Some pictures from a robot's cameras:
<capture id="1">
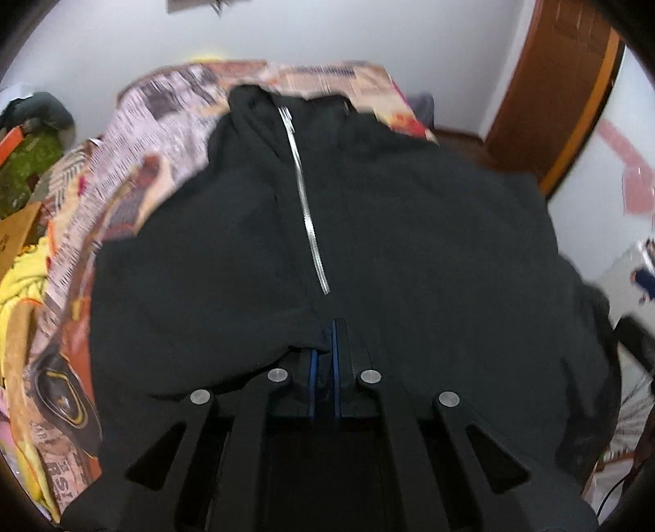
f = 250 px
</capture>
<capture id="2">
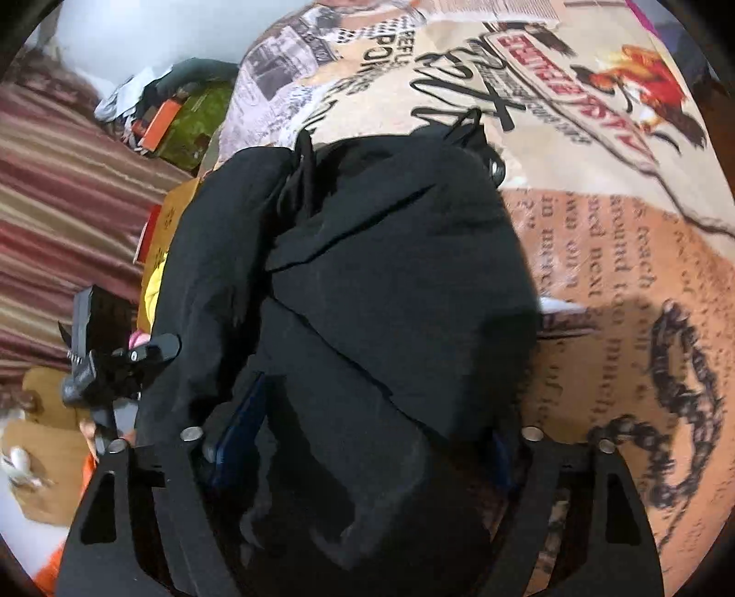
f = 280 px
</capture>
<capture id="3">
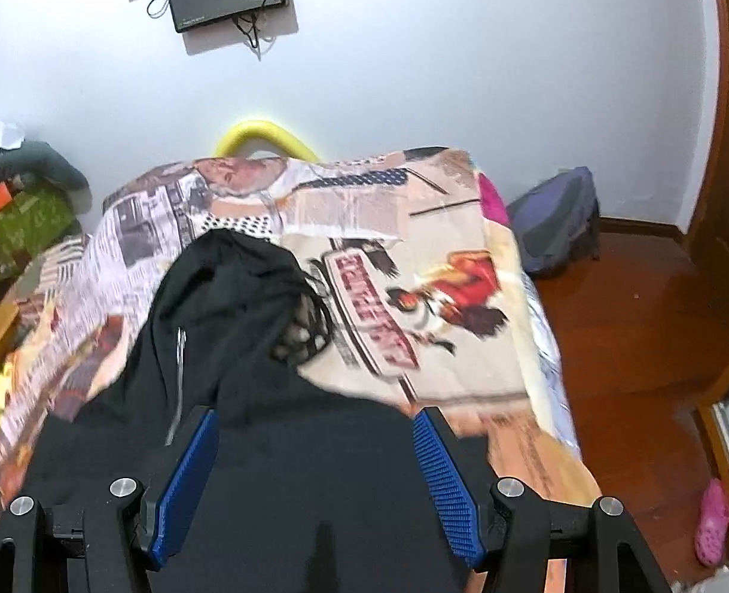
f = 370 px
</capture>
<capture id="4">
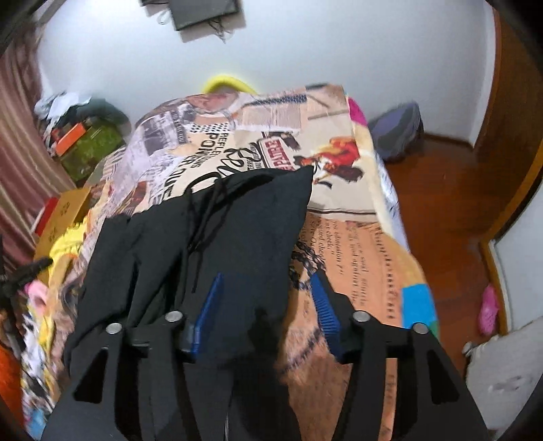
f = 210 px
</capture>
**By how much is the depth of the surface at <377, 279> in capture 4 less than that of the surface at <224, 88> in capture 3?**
35.4 inches

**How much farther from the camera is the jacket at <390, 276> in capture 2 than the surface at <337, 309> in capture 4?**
1.2 inches

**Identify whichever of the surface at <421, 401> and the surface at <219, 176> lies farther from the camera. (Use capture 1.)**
the surface at <219, 176>

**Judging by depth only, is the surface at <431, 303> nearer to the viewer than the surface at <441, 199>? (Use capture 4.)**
yes

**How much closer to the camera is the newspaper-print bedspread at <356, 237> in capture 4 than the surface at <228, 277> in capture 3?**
5.2 inches

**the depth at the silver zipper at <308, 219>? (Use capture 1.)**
~8.1 inches

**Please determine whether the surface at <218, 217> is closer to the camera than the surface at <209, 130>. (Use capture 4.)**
yes

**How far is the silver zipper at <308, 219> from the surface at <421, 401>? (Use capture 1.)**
~6.5 inches

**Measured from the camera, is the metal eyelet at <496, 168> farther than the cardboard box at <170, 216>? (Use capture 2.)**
no

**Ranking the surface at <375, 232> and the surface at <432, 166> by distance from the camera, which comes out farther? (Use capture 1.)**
the surface at <432, 166>

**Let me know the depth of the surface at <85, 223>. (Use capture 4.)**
~18.9 inches

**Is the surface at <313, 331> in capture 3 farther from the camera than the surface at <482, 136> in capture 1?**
no

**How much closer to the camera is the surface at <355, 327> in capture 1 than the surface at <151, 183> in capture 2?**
43.1 inches

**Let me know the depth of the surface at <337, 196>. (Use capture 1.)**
~8.5 inches

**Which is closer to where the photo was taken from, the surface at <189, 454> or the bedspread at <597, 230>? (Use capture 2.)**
the surface at <189, 454>

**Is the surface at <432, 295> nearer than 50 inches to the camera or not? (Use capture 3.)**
yes

